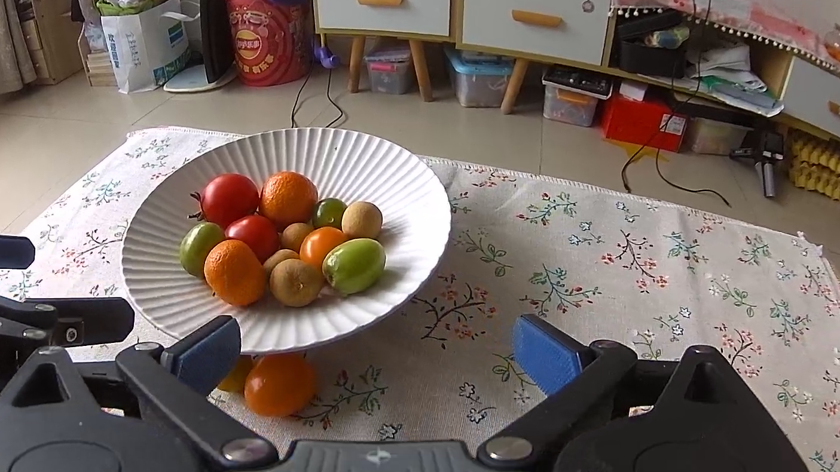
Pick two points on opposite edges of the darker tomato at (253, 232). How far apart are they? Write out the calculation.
Real span ≈ 3.0 cm
Endpoints: (236, 220), (277, 249)
Span in pixels = √((277 − 236)² + (249 − 220)²) = 50 px
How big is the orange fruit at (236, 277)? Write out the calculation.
Real span ≈ 3.5 cm
Endpoints: (215, 246), (253, 302)
Span in pixels = √((253 − 215)² + (302 − 246)²) = 68 px
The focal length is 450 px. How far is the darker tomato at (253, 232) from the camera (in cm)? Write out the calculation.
Depth = focal length × real span ÷ span in pixels = 450 × 3.0 ÷ 50 = 27.0 cm
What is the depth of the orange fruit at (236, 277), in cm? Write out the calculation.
Depth = focal length × real span ÷ span in pixels = 450 × 3.5 ÷ 68 = 23.2 cm
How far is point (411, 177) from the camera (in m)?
0.295
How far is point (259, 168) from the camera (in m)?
0.325
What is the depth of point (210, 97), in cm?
128.5
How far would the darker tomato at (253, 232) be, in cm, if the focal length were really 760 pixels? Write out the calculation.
Depth = focal length × real span ÷ span in pixels = 760 × 3.0 ÷ 50 = 45.6 cm
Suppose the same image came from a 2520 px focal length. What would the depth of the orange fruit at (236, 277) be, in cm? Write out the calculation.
Depth = focal length × real span ÷ span in pixels = 2520 × 3.5 ÷ 68 = 129.7 cm
